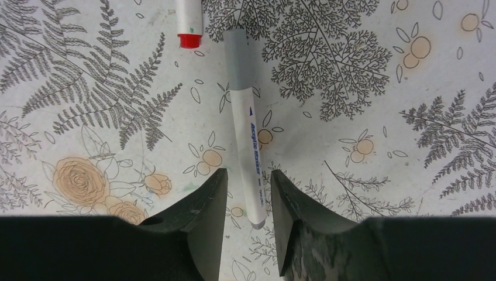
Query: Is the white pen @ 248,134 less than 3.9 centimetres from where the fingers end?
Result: yes
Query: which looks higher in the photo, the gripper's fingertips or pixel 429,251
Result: the gripper's fingertips
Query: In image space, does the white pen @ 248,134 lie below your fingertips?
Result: no
